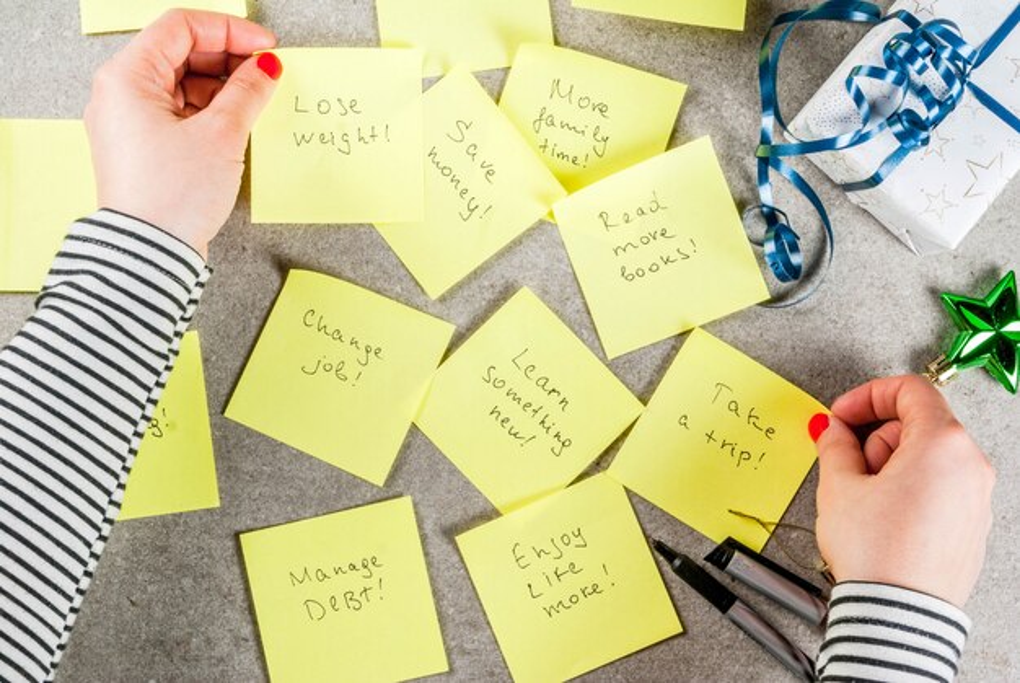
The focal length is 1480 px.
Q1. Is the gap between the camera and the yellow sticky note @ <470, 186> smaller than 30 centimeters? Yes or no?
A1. no

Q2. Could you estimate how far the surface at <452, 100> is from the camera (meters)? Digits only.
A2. 0.642

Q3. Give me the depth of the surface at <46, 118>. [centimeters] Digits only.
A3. 64.7

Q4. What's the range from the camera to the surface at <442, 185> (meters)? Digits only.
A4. 0.641

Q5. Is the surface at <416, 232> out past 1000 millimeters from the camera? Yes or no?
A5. no

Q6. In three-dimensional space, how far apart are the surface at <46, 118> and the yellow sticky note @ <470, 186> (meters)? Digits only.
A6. 0.188

